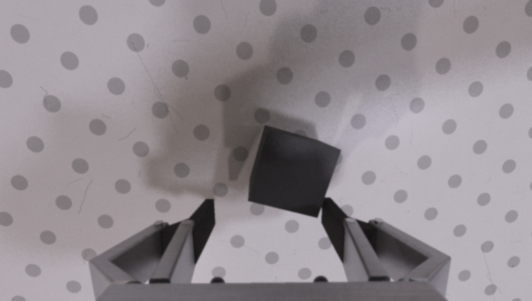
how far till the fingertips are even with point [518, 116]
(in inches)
1.7
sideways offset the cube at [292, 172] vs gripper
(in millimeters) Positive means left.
-15
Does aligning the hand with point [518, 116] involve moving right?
Yes.
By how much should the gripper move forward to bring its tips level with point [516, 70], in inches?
1.6
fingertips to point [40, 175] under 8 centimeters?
No.
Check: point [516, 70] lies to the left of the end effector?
No.
